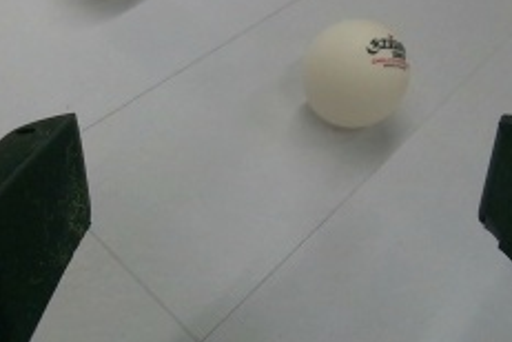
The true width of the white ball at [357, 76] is 3.6 centimetres.
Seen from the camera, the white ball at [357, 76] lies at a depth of 16.3 centimetres.
